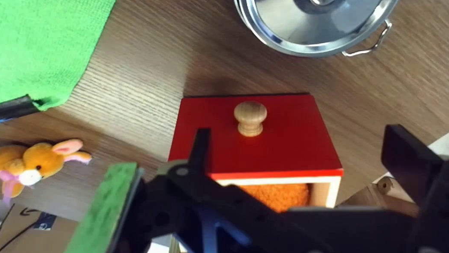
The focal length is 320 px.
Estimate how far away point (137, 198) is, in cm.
10.3
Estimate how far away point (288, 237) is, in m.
0.074
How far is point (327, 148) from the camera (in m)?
0.211
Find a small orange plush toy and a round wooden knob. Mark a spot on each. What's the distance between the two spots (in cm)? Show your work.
Small orange plush toy: pixel (21, 164), depth ≈ 28.1 cm
Round wooden knob: pixel (250, 111), depth ≈ 22.5 cm
Offset across the image ≈ 20.9 cm
Depth offset = 28.1 - 22.5 = 5.6 cm
Straight-line distance = sqrt(offset across the image^2 + depth offset^2) = sqrt(20.9^2 + 5.6^2) = 21.6 cm
